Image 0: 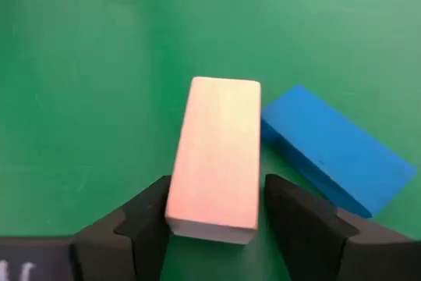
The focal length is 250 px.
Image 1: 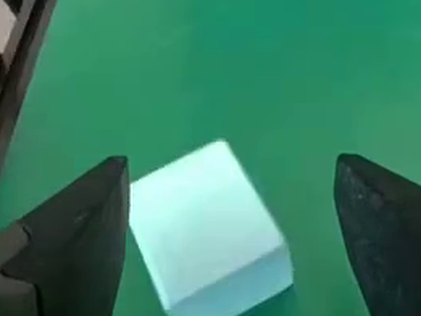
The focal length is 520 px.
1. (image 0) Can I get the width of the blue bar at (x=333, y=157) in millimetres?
31 mm
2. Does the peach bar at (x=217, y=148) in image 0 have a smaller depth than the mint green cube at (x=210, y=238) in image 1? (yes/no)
yes
